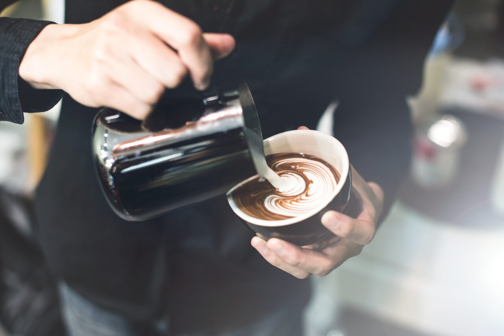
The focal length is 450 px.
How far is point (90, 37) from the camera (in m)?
0.312
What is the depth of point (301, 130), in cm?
34.4
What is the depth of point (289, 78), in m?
0.446
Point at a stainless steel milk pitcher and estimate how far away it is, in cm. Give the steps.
Position in the image: (177, 153)
Edges: (99, 177), (259, 124)
Size in pixels = √((259 − 99)² + (177 − 124)²) = 169 px
Physical size ≈ 11.7 cm
Depth = focal length × physical size / size in pixels = 450 × 11.7 / 169 = 31.2 cm
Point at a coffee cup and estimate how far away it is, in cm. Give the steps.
Position in the image: (312, 218)
Edges: (280, 238), (327, 134)
Size in pixels = √((327 − 280)² + (238 − 134)²) = 114 px
Physical size ≈ 8.2 cm
Depth = focal length × physical size / size in pixels = 450 × 8.2 / 114 = 32.4 cm
